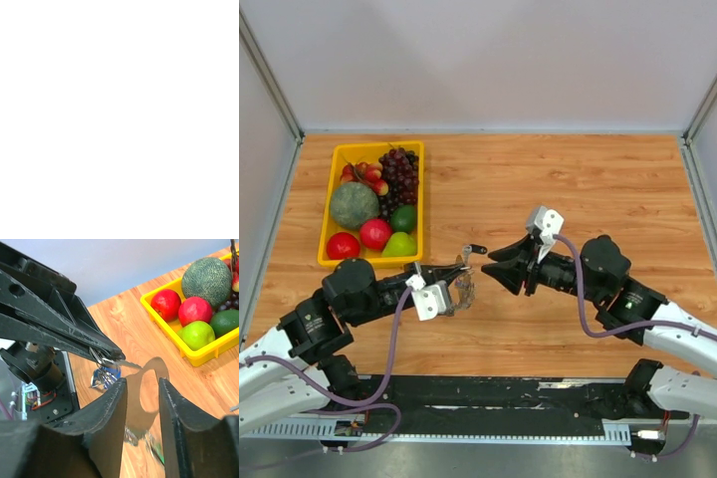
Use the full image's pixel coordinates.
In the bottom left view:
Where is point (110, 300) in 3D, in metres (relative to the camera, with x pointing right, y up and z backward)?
(-0.028, 0.187, -0.696)

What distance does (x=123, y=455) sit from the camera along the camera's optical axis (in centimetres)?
38.6

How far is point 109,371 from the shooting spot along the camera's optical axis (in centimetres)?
16.9

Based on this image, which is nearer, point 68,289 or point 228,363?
point 68,289

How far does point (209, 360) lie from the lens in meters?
0.443

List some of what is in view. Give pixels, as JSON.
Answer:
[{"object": "blue-headed keys", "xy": [106, 376]}]

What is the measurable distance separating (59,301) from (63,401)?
34.8 cm

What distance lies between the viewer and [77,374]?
21.38 inches

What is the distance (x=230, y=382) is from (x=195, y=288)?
0.226 m

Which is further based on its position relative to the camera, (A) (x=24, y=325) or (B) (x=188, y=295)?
(B) (x=188, y=295)

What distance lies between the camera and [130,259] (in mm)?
684

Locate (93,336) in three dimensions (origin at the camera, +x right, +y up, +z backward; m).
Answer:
(-0.019, 0.017, -0.166)

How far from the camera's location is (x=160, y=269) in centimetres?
73.2

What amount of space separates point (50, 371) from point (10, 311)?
0.340 metres

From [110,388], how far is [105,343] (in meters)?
0.051

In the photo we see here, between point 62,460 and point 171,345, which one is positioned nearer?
point 62,460

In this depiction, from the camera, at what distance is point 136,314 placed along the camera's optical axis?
2.016ft

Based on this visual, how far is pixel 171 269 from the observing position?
0.745m
